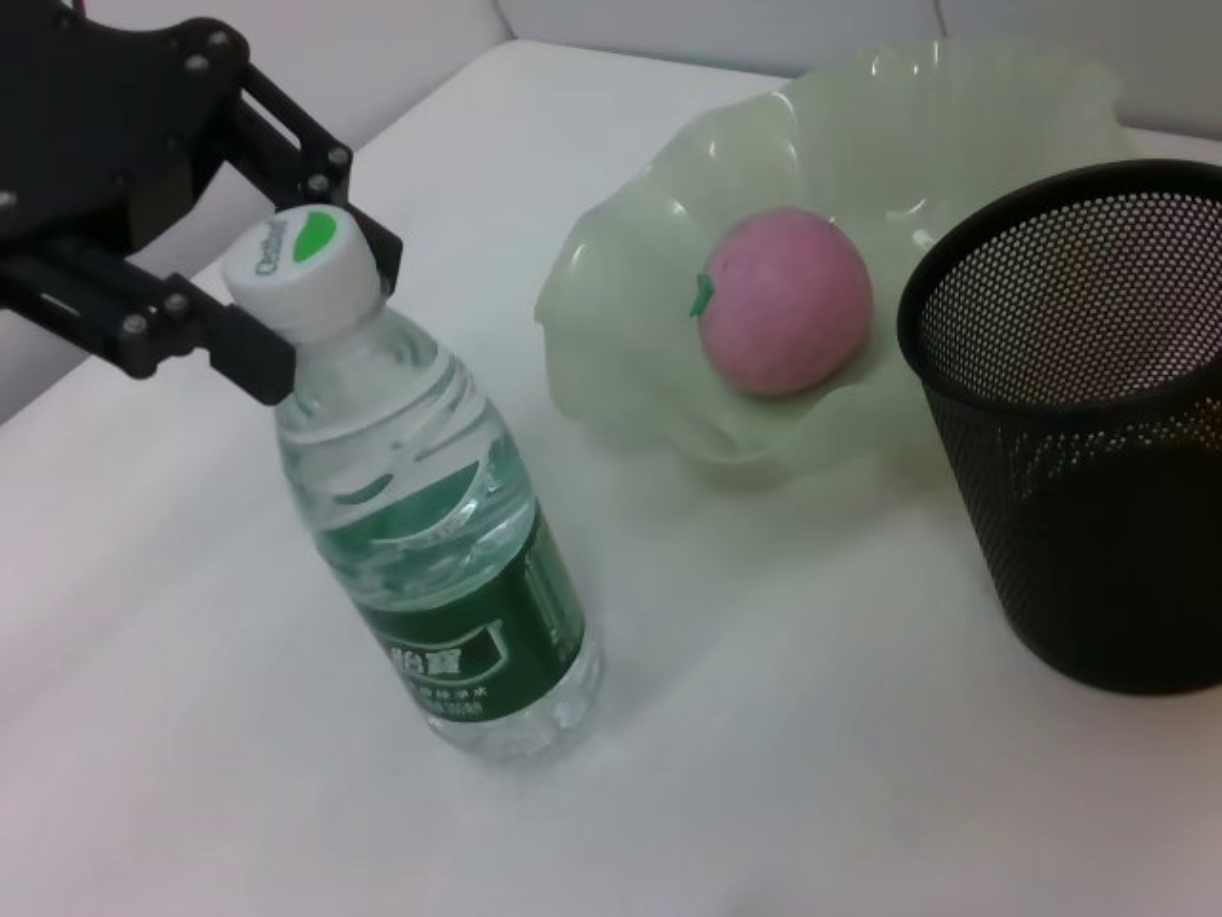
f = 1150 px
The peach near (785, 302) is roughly 2.2 inches across.
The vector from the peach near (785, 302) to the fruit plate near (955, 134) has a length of 4.4 inches.
